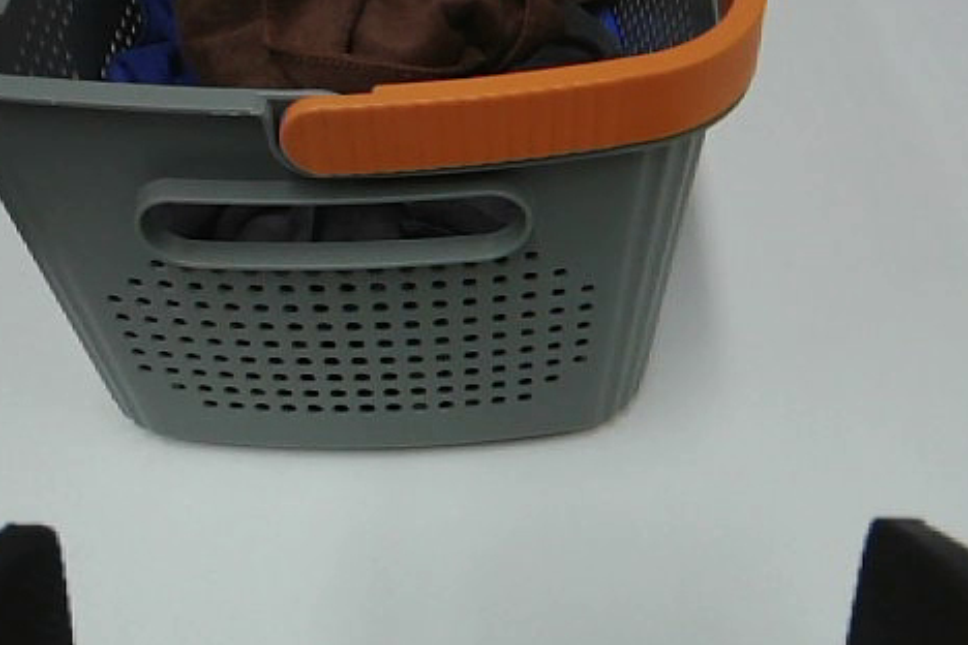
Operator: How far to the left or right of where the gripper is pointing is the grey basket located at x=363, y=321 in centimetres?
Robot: With respect to the gripper tips, the lateral displacement of the grey basket located at x=363, y=321 is 3.1 centimeters to the left.
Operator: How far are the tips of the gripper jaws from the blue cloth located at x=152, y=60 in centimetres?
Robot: Right now, the blue cloth located at x=152, y=60 is 39.4 centimeters from the gripper tips.
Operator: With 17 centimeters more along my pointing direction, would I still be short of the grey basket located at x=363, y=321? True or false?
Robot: True.
